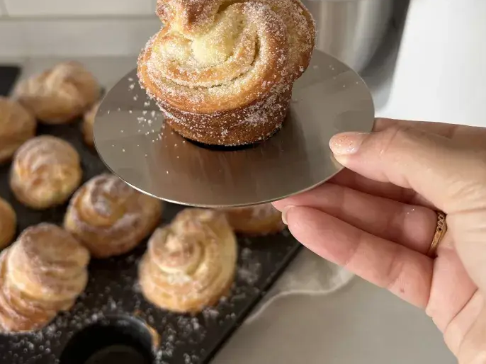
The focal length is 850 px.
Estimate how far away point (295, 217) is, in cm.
44.6
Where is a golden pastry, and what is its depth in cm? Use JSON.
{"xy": [226, 56], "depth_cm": 36.3}
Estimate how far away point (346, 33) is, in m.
0.465
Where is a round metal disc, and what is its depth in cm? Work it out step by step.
Pixel: (239, 166)
Opposite edges: (103, 159), (373, 121)
Span in the image = √((373 − 103)² + (159 − 121)²) = 273 px
Real span ≈ 12.0 cm
Depth = focal length × real span / span in the image = 850 × 12.0 / 273 = 37.4 cm
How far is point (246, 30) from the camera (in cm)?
36.2
